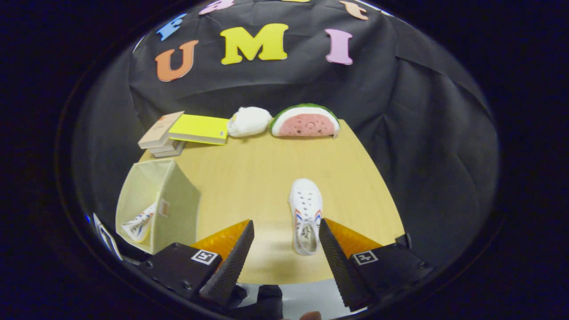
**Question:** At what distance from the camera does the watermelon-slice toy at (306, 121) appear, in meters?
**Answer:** 0.493 m

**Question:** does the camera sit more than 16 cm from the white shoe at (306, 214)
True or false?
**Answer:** true

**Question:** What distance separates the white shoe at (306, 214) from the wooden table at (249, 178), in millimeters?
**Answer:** 218 mm

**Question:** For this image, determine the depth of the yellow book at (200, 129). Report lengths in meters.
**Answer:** 0.509 m

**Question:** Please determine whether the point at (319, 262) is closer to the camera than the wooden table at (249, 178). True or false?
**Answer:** true

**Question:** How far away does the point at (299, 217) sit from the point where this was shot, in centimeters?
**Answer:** 29.3 cm

